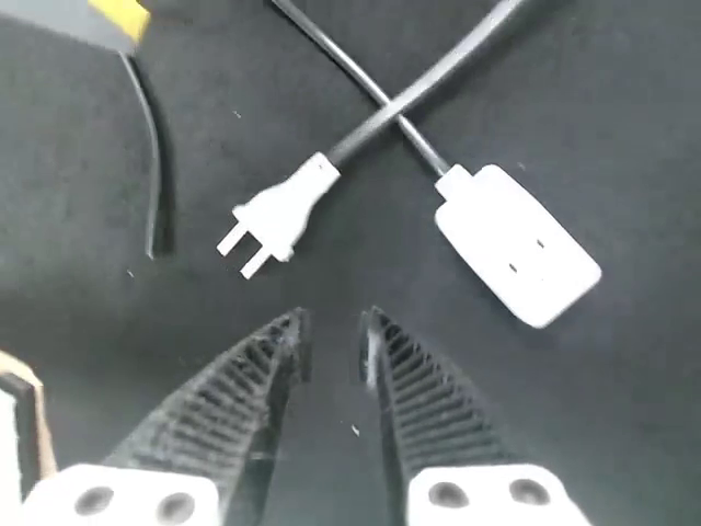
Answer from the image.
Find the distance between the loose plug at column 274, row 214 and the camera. 7.1 inches
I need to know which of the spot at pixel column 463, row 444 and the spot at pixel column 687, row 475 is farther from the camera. the spot at pixel column 687, row 475
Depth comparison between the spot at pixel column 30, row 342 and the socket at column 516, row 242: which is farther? the spot at pixel column 30, row 342
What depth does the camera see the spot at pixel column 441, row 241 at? 7.2 inches
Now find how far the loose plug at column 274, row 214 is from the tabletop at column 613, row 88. 5.0 inches
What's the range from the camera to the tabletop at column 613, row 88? 6.8 inches
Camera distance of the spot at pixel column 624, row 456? 7.2 inches
